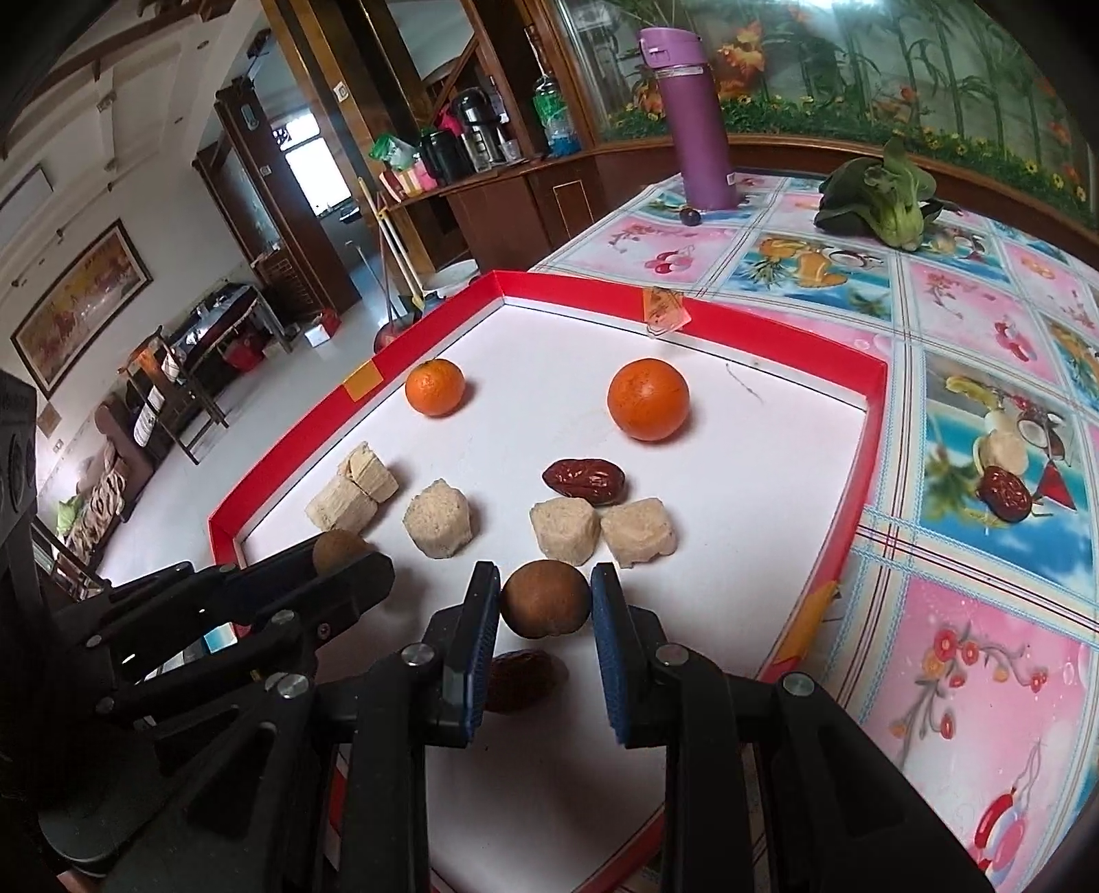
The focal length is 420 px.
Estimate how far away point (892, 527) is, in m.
0.120
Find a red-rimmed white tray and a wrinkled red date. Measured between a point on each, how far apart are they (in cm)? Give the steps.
Red-rimmed white tray: pixel (764, 481), depth ≈ 14.9 cm
Wrinkled red date: pixel (597, 481), depth ≈ 15.3 cm
Gap across the image ≈ 6.6 cm
Depth gap = 15.3 − 14.9 = 0.4 cm
Total distance = √(gap across the image² + depth gap²) = √(6.6² + 0.4²) = 6.6 cm
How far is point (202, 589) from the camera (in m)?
0.105
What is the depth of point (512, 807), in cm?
9.7
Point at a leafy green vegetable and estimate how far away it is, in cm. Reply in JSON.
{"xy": [849, 190], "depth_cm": 22.6}
